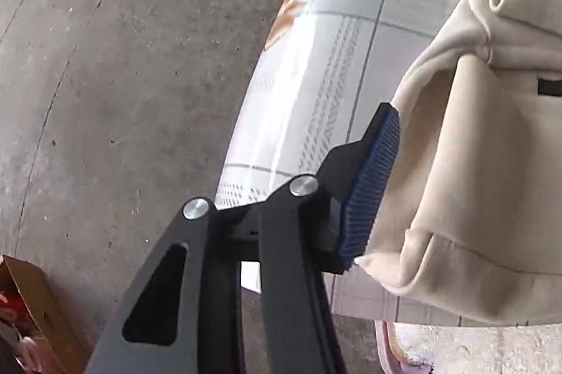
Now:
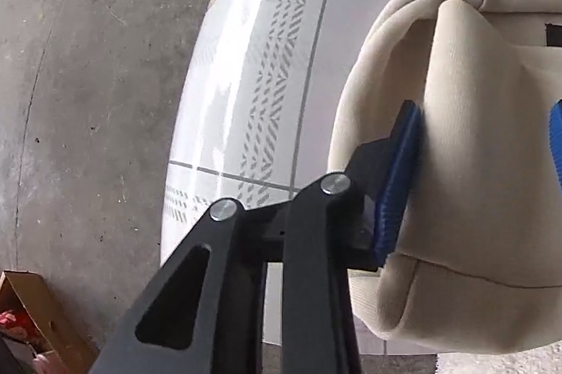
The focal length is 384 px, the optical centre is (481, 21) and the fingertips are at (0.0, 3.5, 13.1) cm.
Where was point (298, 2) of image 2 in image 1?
[348, 51]
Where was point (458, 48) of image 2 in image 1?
[470, 93]
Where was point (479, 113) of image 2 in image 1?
[482, 143]
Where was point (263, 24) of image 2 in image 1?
[318, 68]
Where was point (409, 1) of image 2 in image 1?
[433, 56]
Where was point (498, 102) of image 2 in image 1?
[496, 133]
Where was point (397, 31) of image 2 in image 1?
[424, 78]
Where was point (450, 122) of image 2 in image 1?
[460, 148]
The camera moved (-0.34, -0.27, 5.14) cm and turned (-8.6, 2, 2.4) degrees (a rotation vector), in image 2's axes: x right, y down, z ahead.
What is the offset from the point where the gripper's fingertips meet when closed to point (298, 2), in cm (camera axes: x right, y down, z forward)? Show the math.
Same point in image 1: (348, 51)
Lens distortion: too large to triangulate
Depth by eye ≈ 14.7 cm
Right of the camera ≈ -7.6 cm
Down from the camera ≈ -0.8 cm
Offset = (right, down, depth) - fingertips = (-7.6, -0.8, 14.7) - (0.0, 3.5, 13.1) = (-7.6, -4.3, 1.6) cm
Is that point where the fingertips would close? no
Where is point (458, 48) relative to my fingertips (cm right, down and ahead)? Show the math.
Same point in image 1: (470, 93)
Lens distortion: too large to triangulate
Depth by eye ≈ 13.3 cm
Right of the camera = (x - centre x) * depth / focal length = (458 - 481) * 13.3 / 384 = -0.8 cm
Down from the camera = (y - centre y) * depth / focal length = (48 - 21) * 13.3 / 384 = 0.9 cm
Offset = (right, down, depth) - fingertips = (-0.8, 0.9, 13.3) - (0.0, 3.5, 13.1) = (-0.8, -2.6, 0.2) cm
Is that point where the fingertips would close? no
